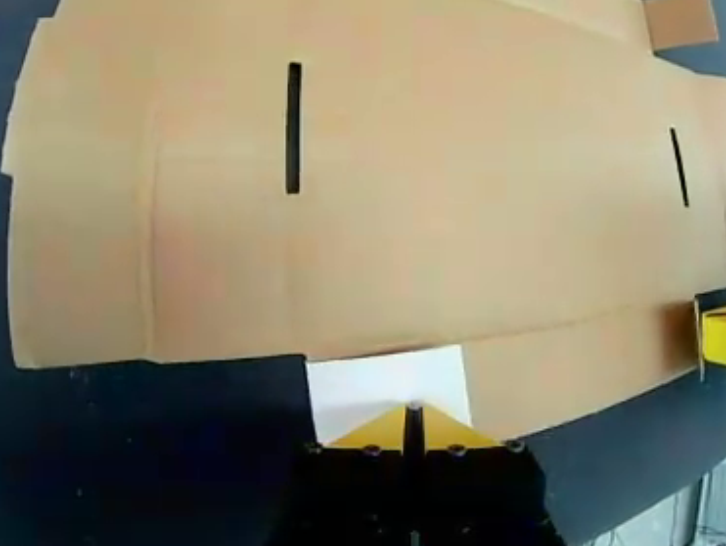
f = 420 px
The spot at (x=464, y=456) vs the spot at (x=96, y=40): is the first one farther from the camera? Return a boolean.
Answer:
false
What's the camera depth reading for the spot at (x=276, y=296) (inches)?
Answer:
4.5 in
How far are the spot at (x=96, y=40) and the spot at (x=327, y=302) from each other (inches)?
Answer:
4.9 in
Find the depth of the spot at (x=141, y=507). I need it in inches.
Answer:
3.9 in
